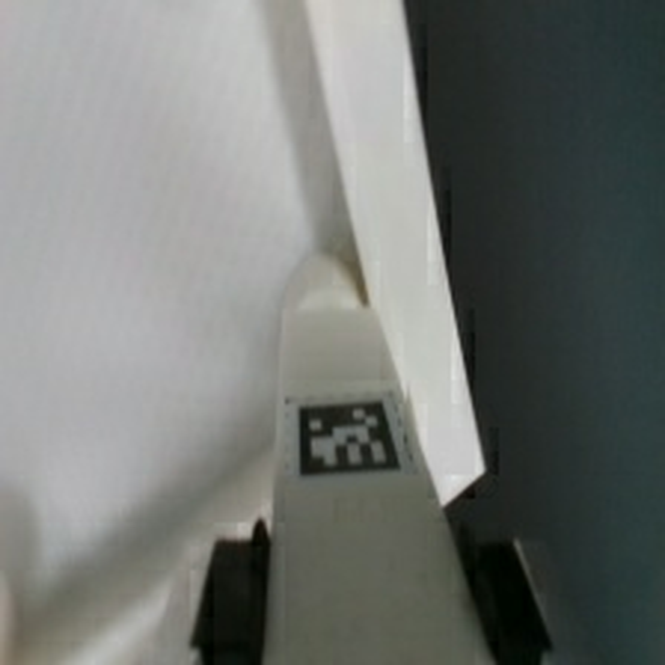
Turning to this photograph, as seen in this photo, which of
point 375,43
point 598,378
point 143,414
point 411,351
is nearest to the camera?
point 375,43

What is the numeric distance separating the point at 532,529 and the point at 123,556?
18.5 centimetres

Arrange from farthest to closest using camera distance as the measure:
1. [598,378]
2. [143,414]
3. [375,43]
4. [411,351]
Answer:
[598,378]
[143,414]
[411,351]
[375,43]

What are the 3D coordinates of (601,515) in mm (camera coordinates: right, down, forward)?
(127, 51, 226)

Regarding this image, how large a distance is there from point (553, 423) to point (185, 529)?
0.541 ft

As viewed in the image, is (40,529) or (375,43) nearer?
(375,43)

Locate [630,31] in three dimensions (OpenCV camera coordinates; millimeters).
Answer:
(113, -64, 181)

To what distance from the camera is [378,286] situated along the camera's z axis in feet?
0.53

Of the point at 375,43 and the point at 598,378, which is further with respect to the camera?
the point at 598,378

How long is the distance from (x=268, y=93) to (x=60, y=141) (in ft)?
0.24

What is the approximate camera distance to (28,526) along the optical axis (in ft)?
0.63

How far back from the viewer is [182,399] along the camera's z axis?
18.9 centimetres

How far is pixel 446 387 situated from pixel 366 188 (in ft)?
0.17

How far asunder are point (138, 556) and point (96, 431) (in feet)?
0.12

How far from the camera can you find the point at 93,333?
18.1 cm

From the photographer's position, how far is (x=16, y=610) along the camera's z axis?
7.84 inches

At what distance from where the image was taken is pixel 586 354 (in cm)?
20.8

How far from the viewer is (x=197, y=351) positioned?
0.19 meters

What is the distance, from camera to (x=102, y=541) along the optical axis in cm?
19.8

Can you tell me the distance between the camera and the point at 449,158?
0.603ft

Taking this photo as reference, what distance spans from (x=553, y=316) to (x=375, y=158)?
0.10 meters

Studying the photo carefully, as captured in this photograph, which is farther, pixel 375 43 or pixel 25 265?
pixel 25 265

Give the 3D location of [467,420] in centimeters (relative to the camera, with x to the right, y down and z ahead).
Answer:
(4.9, 2.0, 17.6)
